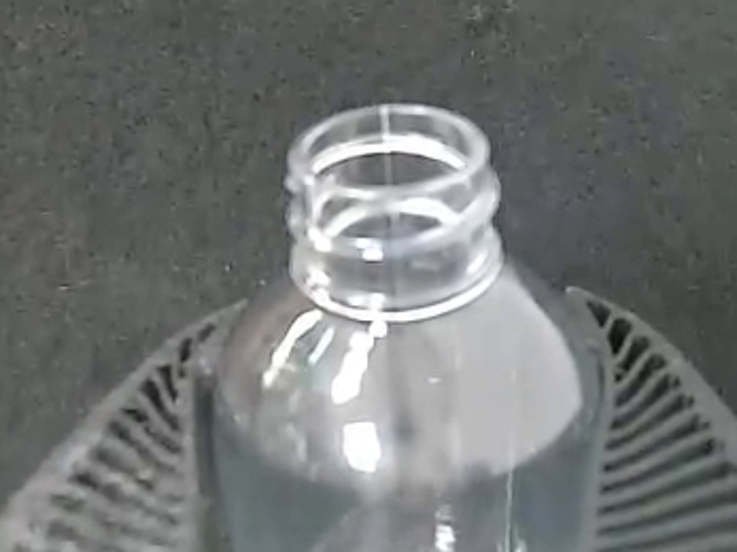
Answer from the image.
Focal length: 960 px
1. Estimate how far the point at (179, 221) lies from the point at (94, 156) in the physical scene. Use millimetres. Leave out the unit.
25
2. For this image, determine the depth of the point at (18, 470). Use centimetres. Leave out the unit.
19.2
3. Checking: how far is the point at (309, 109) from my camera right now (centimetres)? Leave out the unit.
22.2
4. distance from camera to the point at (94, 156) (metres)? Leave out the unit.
0.217
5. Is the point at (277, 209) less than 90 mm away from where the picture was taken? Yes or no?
no
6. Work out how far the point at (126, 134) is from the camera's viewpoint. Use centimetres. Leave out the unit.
21.9
